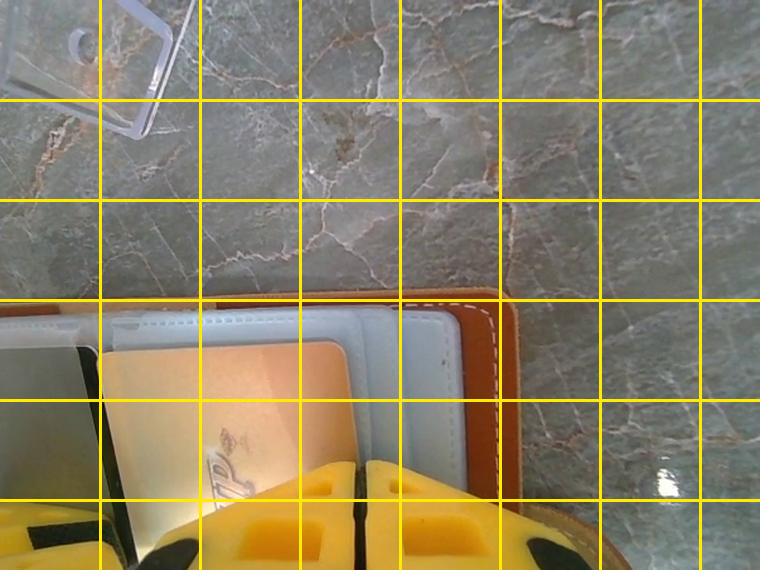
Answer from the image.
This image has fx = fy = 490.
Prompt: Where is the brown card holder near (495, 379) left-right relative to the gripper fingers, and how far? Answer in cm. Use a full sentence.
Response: The sideways correction needed to align the end effector with the brown card holder near (495, 379) is 2.3cm right.

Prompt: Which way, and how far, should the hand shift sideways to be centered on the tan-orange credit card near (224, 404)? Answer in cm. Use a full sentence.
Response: To line the gripper up with the tan-orange credit card near (224, 404), it needs to move 2.7cm left.

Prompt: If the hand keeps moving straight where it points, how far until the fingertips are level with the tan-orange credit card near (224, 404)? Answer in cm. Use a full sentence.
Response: Along the gripper's pointing direction, the tan-orange credit card near (224, 404) lies ahead of the fingertips by 1.0cm.

